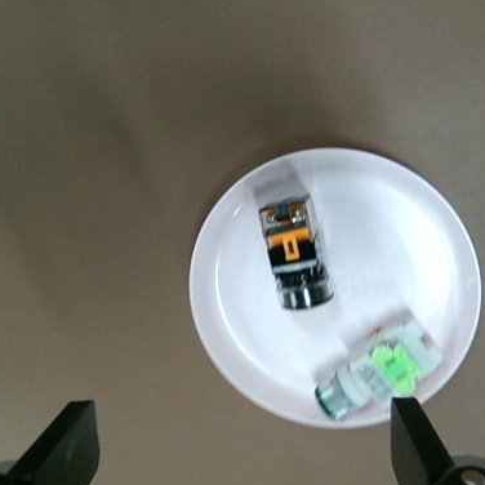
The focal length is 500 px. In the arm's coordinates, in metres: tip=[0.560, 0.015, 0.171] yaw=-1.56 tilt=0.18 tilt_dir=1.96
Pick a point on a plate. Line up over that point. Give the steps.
Plate: at (397, 249)
Spot straight below the gripper: (296, 282)
Gap right in the picture: about 0.061 m
Gap up in the picture: about 0.015 m
Picture right, in the arm's axes = (cos(yaw), sin(yaw)) = (cos(-1.56), sin(-1.56)) = (0.011, -1.000)
Picture up, in the arm's axes = (-sin(yaw), cos(yaw)) = (1.000, 0.011)
Move = gap right * picture right + gap up * picture up = 0.061 * (0.011, -1.000) + 0.015 * (1.000, 0.011) = (0.016, -0.061) m
Goal = tip + move = (0.560, 0.015) + (0.016, -0.061) = (0.576, -0.046) m
Length of the move = sqrt(0.016^2 + (-0.061)^2) = 0.063 m
Lined up to begin with (within 0.02 m)? 0.063 >= 0.02, so no
